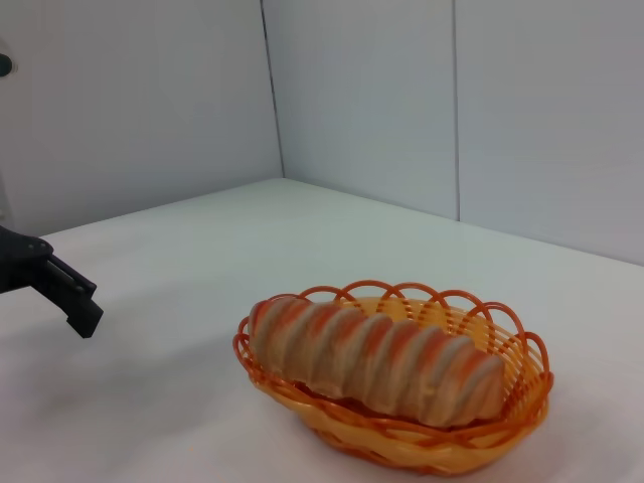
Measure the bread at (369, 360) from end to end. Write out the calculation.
Actual size ≈ 14.2 cm
Edges: (248, 330), (503, 394)
Size in the image = √((503 - 248)² + (394 - 330)²) = 263 px
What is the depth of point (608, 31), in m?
0.472
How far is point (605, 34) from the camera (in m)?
0.476
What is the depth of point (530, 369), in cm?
32.2
